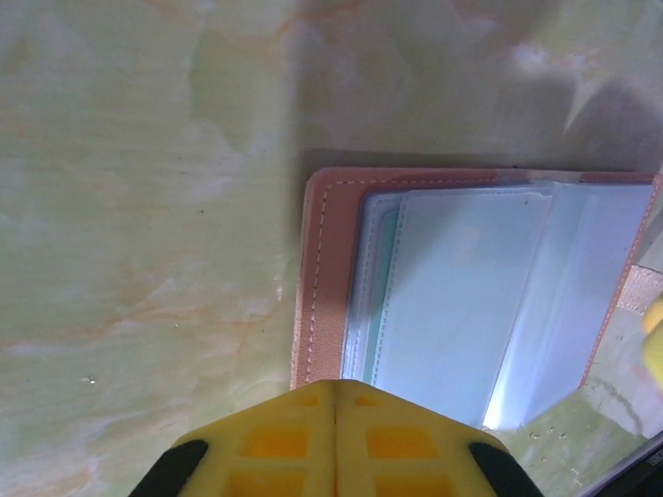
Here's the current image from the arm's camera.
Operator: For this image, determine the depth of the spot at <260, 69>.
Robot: Looks like 7.6 centimeters.
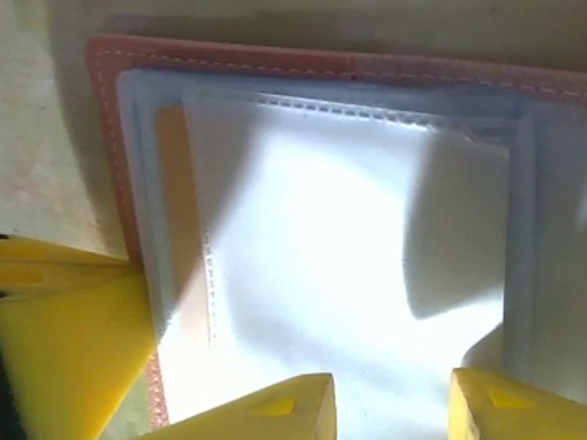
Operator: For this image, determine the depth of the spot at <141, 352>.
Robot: Looks like 13.4 centimeters.
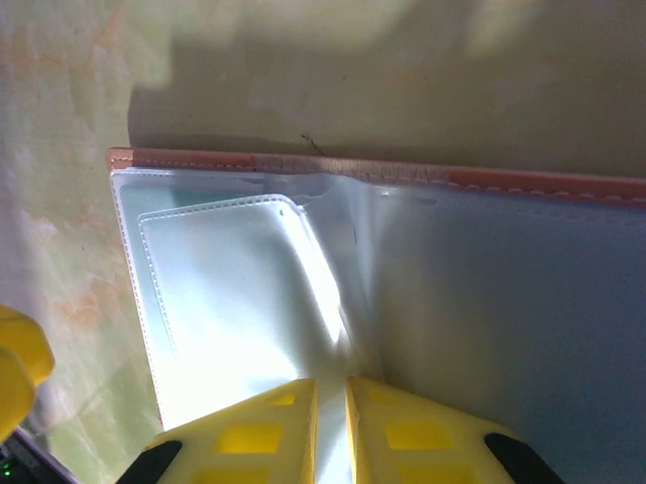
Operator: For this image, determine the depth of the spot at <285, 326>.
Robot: Looks like 9.4 centimeters.
